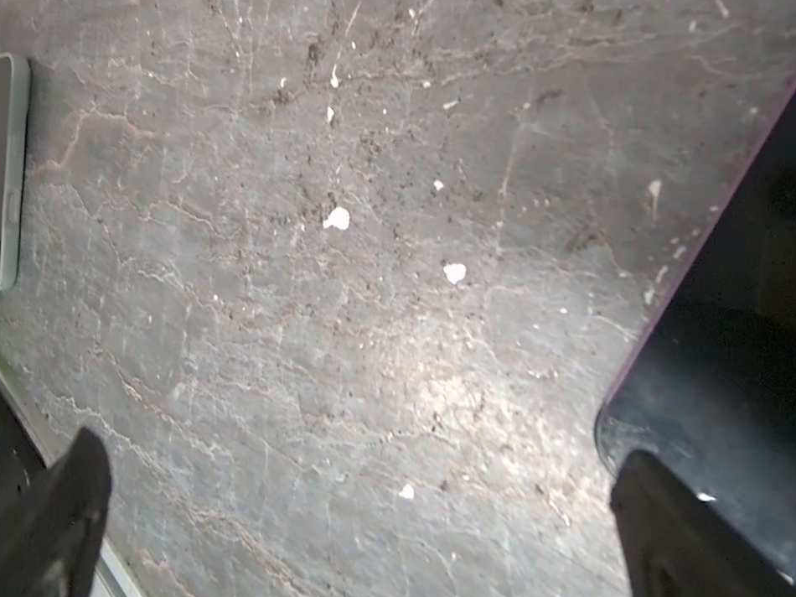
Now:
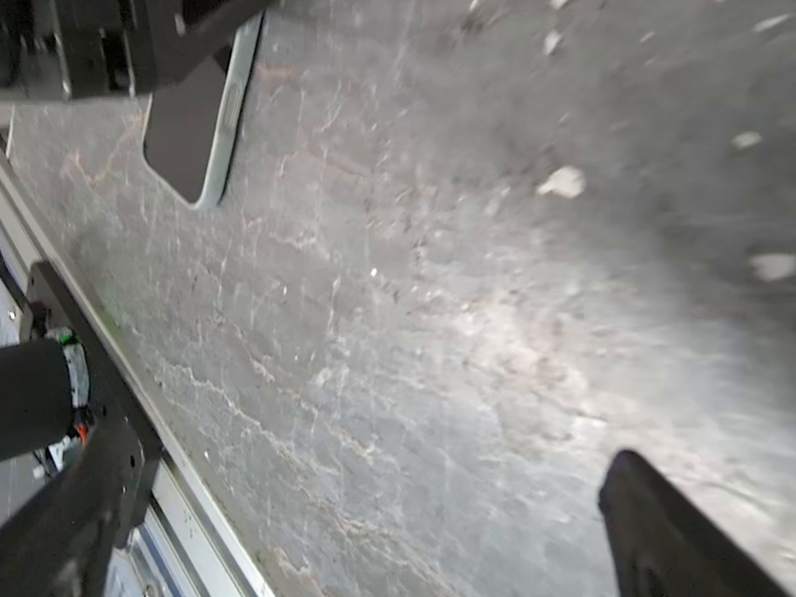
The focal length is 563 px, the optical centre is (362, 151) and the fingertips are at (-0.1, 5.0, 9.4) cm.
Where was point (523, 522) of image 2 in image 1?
[315, 487]
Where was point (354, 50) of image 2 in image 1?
[202, 116]
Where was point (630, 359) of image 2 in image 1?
[378, 348]
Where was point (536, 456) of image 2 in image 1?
[323, 432]
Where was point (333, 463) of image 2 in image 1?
[186, 464]
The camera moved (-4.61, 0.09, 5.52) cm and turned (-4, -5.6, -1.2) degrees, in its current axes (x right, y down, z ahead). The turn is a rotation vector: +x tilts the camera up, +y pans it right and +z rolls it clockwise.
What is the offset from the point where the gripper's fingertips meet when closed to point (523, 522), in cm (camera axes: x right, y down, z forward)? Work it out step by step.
In image 1: (315, 487)
Lens distortion: small
Corrected for the turn = (315, 487) rotated by (4, 5.6, 1.2) degrees = (365, 434)
Shift in x = 365 − 523 = -158 px
Pixels from centre = 365 − 362 = 3 px
Depth = (focal length × move right − pixels from centre × move ahead) ÷ shift = (563 × (-4.61) − 3 × 5.52) ÷ (-158) = (-2595.43 − 16.56) ÷ (-158) = -2611.99 ÷ (-158) = 16.5 cm
Right of the camera ≈ 4.8 cm
Down from the camera ≈ 10.1 cm
From the fingertips = (right, down, depth) − fingertips = (4.8, 10.1, 16.5) − (-0.1, 5.0, 9.4) = (4.9, 5.1, 7.1) cm
Between the fingers? no
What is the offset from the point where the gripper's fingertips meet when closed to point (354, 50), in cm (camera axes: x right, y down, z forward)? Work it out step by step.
In image 1: (202, 116)
Lens distortion: small
Corrected for the turn = (202, 116) rotated by (4, 5.6, 1.2) degrees = (260, 75)
Shift in x = 260 − 354 = -94 px
Pixels from centre = 260 − 362 = -102 px
Depth = (focal length × move right − pixels from centre × move ahead) ÷ shift = (563 × (-4.61) − (-102) × 5.52) ÷ (-94) = (-2595.43 − (-563.04)) ÷ (-94) = -2032.39 ÷ (-94) = 21.6 cm
Right of the camera ≈ -0.3 cm
Down from the camera ≈ -3.6 cm
From the fingertips = (right, down, depth) − fingertips = (-0.3, -3.6, 21.6) − (-0.1, 5.0, 9.4) = (-0.2, -8.6, 12.2) cm
Between the fingers? no
